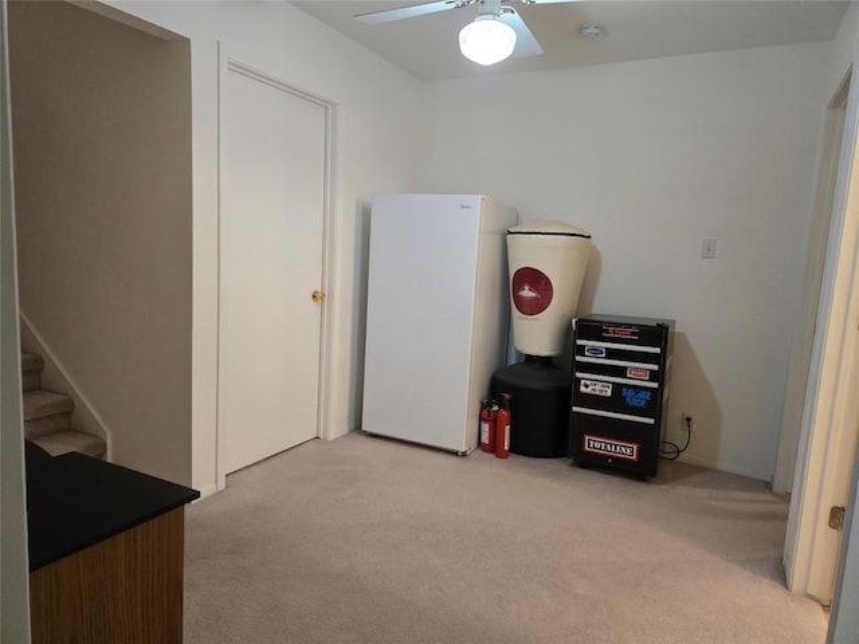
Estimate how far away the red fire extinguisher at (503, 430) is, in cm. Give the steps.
Opposite edges: (504, 392), (502, 459)
Real size ≈ 39.1 cm
Size in pixels = √((504 − 502)² + (459 − 392)²) = 67 px
Focal length ≈ 590 px
Distance = focal length × real size ÷ size in pixels = 590 × 39.1 ÷ 67 = 344.3 cm
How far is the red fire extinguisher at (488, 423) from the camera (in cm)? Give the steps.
Opposite edges: (490, 399), (485, 452)
Real size ≈ 32.0 cm
Size in pixels = √((490 − 485)² + (452 − 399)²) = 53 px
Distance = focal length × real size ÷ size in pixels = 590 × 32.0 ÷ 53 = 356.2 cm
